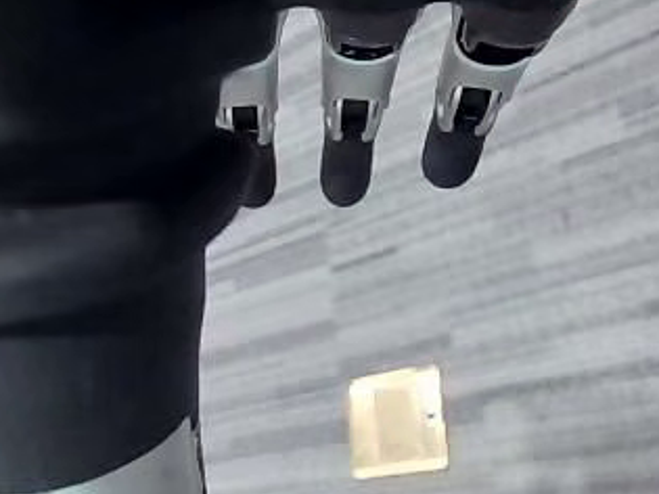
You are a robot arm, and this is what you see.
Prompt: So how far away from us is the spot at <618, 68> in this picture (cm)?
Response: 67.8 cm

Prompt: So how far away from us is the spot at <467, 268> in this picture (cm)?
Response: 68.1 cm

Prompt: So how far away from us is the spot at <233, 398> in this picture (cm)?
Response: 79.3 cm

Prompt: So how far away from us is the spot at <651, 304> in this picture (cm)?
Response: 57.8 cm

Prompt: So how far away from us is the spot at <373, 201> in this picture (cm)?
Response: 77.8 cm

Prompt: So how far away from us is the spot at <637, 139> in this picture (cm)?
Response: 64.5 cm

